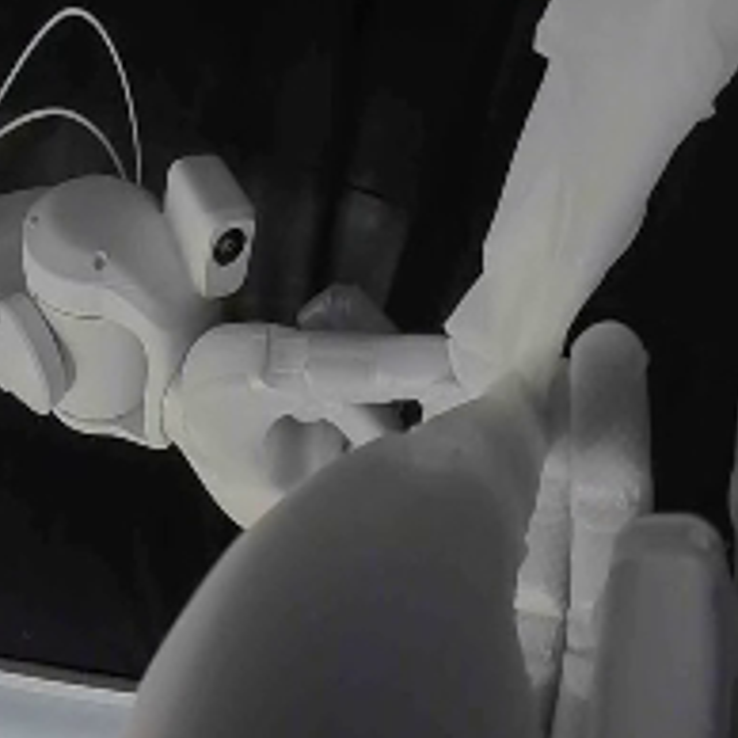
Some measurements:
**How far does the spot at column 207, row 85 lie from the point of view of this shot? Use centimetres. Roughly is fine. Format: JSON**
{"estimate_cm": 102}

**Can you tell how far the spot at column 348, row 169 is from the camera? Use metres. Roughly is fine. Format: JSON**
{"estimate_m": 1.13}

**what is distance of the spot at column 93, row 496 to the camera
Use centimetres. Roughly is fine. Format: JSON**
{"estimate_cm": 118}

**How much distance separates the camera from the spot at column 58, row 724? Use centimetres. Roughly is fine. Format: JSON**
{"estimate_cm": 114}

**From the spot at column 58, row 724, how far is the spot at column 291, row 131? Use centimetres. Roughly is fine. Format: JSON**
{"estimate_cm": 133}

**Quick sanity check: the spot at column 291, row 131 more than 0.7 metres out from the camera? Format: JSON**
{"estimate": true}

